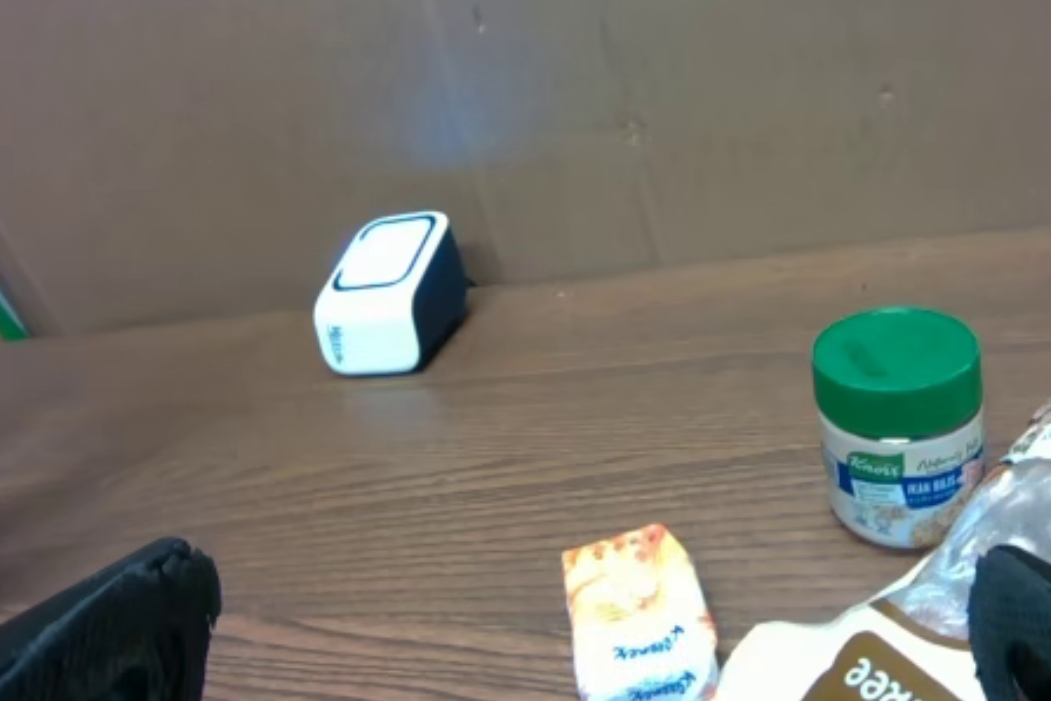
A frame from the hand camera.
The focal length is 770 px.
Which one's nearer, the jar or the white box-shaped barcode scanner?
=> The jar
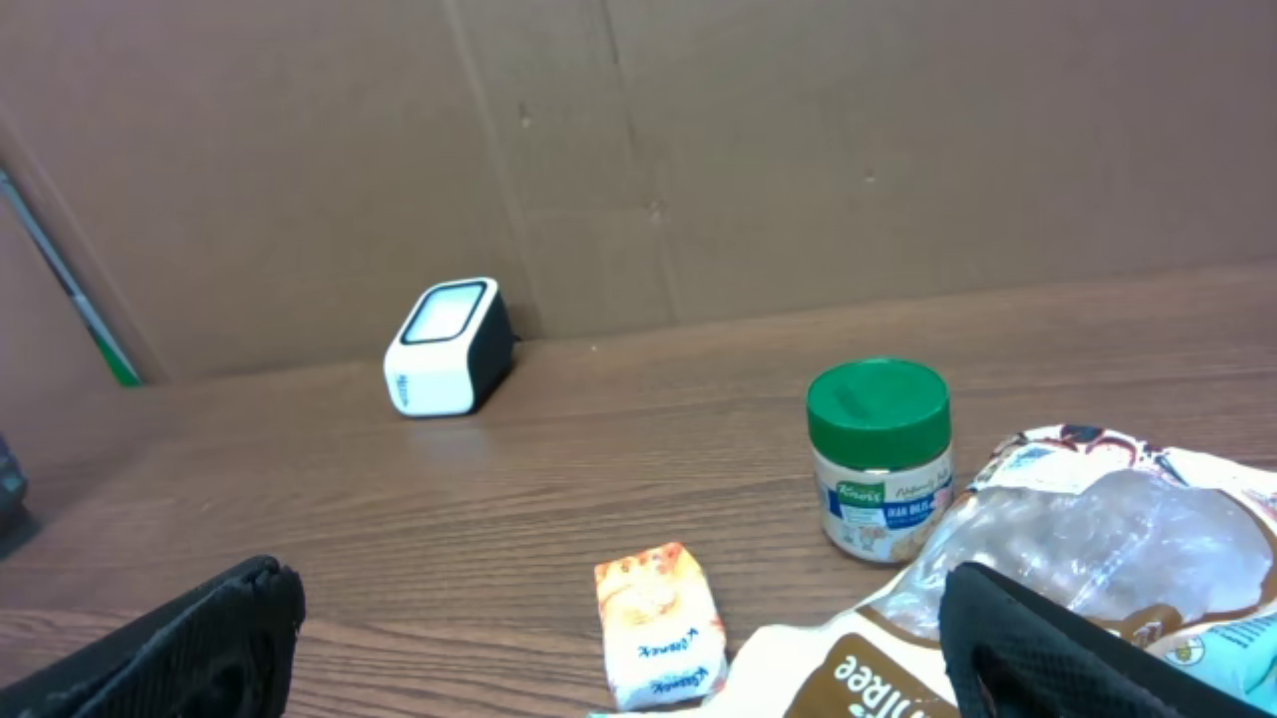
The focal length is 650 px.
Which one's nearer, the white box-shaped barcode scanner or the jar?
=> The jar
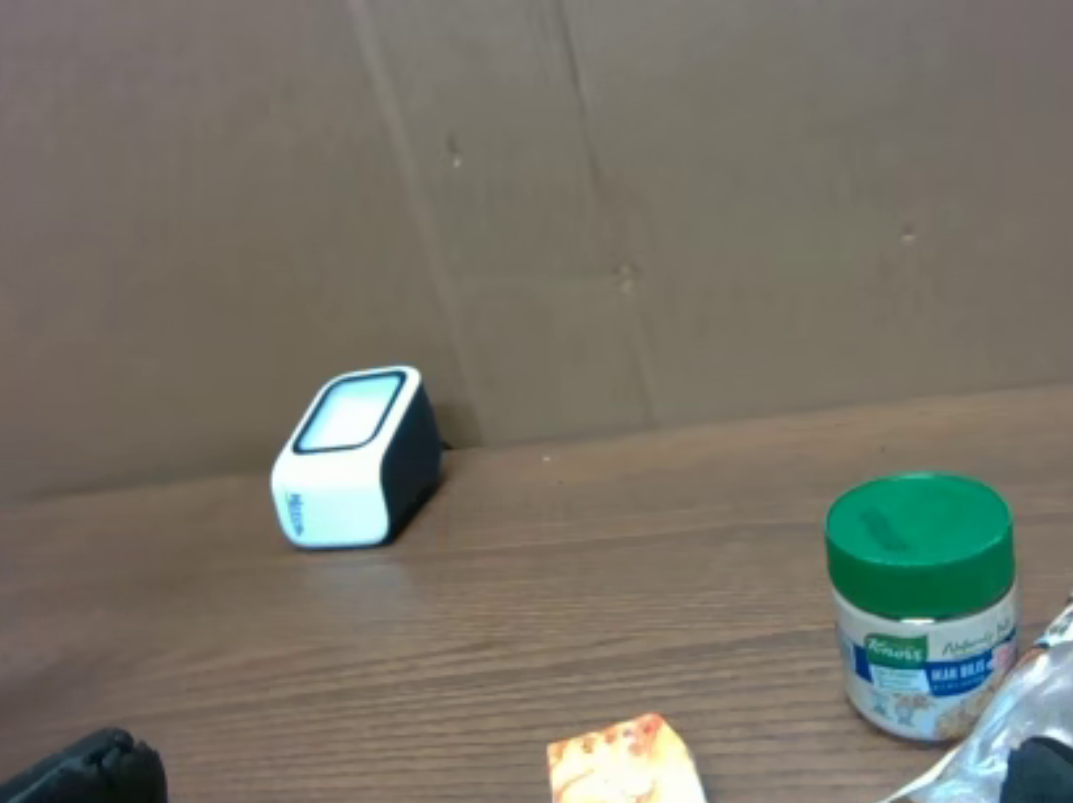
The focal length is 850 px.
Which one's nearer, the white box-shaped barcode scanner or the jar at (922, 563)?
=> The jar
